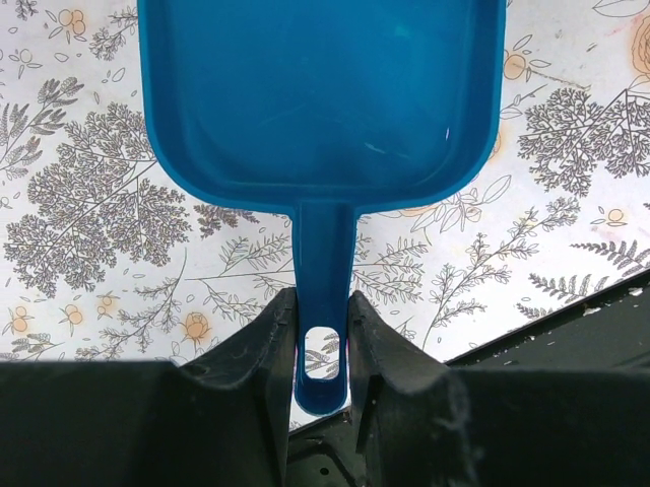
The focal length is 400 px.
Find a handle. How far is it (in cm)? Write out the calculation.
Pixel: (323, 223)
Edge pixels: (315, 414), (325, 202)
Apparent size = sqrt((325 - 315)^2 + (414 - 202)^2) = 212 px
Actual size: about 7.8 cm
Distance from the camera = focal length * actual size / apparent size = 400 * 7.8 / 212 = 14.7 cm
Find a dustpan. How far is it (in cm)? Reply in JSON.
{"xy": [321, 112], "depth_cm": 15.1}
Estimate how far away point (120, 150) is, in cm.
25.2
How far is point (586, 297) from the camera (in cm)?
23.6
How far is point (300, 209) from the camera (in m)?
0.134
